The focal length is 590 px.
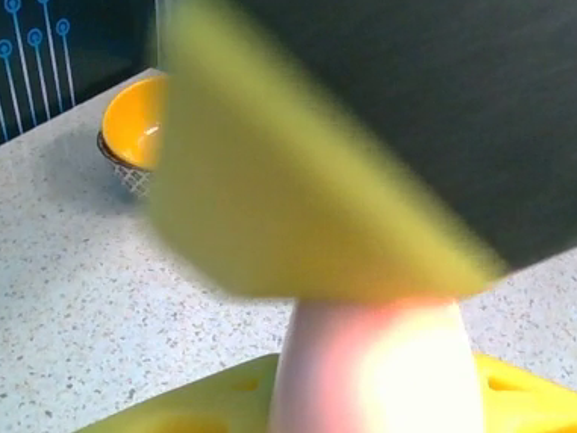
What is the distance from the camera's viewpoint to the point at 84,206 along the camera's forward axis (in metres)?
0.535

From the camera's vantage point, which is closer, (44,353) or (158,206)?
(158,206)

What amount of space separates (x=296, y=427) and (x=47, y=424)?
361 millimetres

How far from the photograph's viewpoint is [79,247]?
49.5 cm

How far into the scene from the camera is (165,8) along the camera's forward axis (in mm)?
750

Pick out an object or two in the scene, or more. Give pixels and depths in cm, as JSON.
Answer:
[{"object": "salmon-pink case", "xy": [370, 417], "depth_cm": 5.4}]

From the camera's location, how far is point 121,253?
494mm

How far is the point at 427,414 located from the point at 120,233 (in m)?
0.482

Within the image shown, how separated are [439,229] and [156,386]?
1.245 ft

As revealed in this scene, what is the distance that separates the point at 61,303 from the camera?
1.471 feet

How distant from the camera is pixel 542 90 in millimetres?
41

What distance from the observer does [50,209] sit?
1.739 ft

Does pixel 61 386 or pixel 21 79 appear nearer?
pixel 61 386

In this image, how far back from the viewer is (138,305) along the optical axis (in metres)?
0.451

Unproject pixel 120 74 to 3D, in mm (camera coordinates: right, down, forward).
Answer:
(-203, -173, 736)

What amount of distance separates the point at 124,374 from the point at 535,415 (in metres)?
0.372

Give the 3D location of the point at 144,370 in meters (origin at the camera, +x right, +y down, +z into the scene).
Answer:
(-0.092, 0.100, 0.407)

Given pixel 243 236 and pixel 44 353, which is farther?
pixel 44 353
